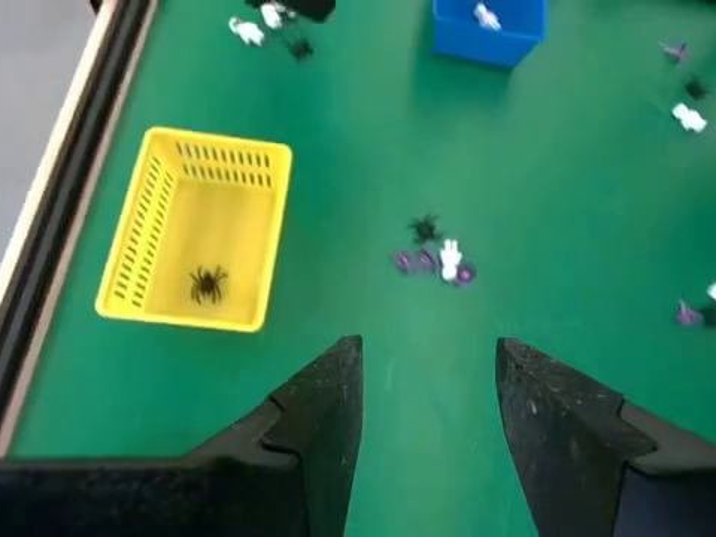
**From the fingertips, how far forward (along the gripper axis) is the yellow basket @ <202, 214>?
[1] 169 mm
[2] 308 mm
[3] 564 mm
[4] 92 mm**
[2] 308 mm

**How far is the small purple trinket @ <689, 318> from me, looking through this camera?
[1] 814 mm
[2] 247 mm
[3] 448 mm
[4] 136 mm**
[3] 448 mm

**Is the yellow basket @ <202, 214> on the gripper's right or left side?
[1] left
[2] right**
[1] left

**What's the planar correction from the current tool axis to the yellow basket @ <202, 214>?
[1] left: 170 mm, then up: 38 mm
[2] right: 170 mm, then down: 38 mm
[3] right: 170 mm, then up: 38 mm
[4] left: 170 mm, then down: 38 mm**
[4] left: 170 mm, then down: 38 mm

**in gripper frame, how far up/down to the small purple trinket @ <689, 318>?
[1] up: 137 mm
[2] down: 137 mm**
[2] down: 137 mm

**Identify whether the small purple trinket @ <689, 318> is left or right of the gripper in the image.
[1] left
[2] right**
[2] right

